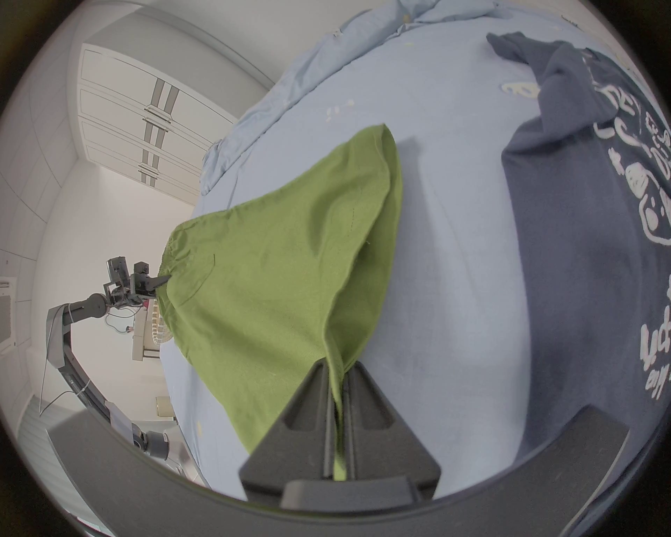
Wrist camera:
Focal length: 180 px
**Question:** I need the actual distance from pixel column 185, row 163 to pixel column 449, row 387, not the on-screen one. Give it in mm. Leave out the unit.
**Answer:** 2023

**Question:** Is it pixel column 450, row 381 or pixel column 185, row 163 that's farther from the camera?
**Answer:** pixel column 185, row 163

**Question:** Is pixel column 414, row 167 nearer to the camera than pixel column 449, row 387, or the other way round?
**Answer:** pixel column 449, row 387

**Question:** Say the depth of pixel column 318, row 284. Give it in mm. Leave out the unit.
**Answer:** 129

**Question:** Where along the depth axis is pixel column 473, row 165, counting from the camera, in mm? Leave out the unit.
**Answer:** 90

**Question:** How far is pixel column 414, row 167 away from pixel column 318, row 284, in mm? Leave out the unit.
**Answer:** 111

**Question:** Depth to pixel column 374, row 114, please. Give it in mm. Leave out the unit.
**Answer:** 159

